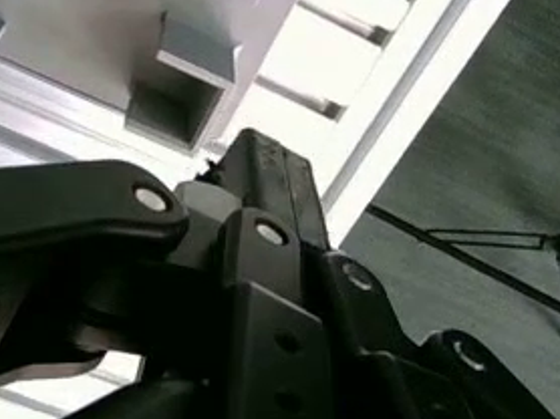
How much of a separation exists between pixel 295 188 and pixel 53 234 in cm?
6.3

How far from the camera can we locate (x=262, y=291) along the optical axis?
0.100m

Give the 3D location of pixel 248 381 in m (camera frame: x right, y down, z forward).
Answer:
(-0.003, 0.018, 0.082)

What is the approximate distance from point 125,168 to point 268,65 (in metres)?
0.253

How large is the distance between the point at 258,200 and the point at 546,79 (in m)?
1.248

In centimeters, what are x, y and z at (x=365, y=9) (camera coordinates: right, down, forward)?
(3.6, -8.6, 35.1)

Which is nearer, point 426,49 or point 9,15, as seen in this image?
point 9,15

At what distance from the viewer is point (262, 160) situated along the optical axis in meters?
0.154

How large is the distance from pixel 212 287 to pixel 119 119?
274 millimetres

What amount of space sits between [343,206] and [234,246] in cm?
29.2

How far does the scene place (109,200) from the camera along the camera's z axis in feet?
0.346

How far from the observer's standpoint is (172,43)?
316 mm

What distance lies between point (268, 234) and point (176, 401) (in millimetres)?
42

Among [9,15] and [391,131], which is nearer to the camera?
[9,15]

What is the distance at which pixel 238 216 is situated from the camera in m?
0.120

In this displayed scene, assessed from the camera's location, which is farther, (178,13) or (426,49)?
(426,49)

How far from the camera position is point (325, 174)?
0.391 metres

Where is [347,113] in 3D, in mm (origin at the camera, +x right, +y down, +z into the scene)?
(30, -44, 375)

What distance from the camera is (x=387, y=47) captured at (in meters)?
0.361

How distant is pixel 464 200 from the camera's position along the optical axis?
4.624 ft

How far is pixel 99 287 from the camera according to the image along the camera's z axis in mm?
105
